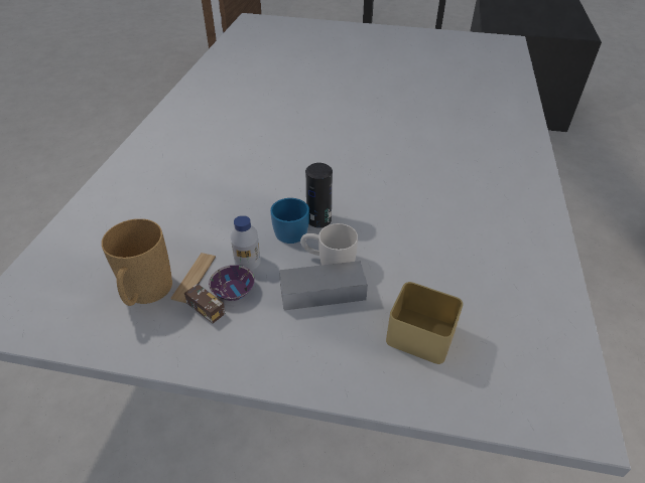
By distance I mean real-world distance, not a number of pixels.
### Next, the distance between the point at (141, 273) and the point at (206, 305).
Approx. 12 centimeters

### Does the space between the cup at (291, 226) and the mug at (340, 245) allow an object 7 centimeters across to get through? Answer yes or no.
No

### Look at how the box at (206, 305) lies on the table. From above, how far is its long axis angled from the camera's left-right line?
Approx. 41 degrees

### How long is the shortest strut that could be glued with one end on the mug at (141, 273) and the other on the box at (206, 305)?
Approx. 4 centimeters

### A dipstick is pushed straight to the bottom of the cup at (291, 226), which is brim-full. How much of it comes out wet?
Approx. 6 centimeters

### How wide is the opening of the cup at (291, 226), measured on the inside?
Approx. 7 centimeters

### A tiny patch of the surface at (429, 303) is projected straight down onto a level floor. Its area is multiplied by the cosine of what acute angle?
Approx. 90 degrees

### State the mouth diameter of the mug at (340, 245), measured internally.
Approx. 7 centimeters

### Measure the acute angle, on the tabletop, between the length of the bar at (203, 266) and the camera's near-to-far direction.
Approx. 16 degrees

